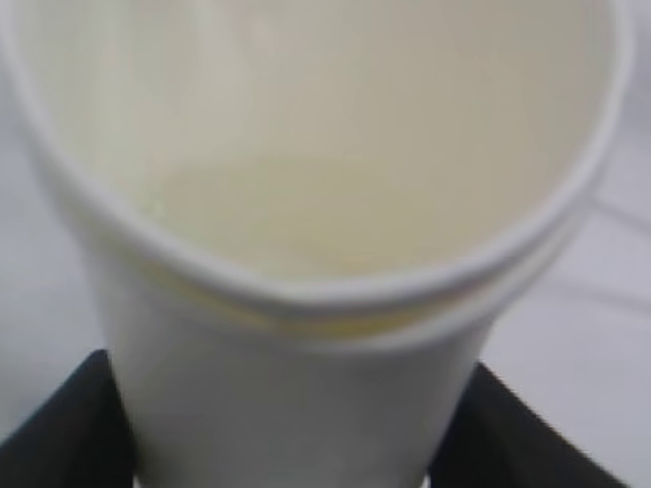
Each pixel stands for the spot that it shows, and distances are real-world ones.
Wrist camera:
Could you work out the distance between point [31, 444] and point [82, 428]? About 6 mm.
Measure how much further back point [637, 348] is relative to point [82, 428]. About 170 mm.
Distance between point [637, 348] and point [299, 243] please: About 158 mm.
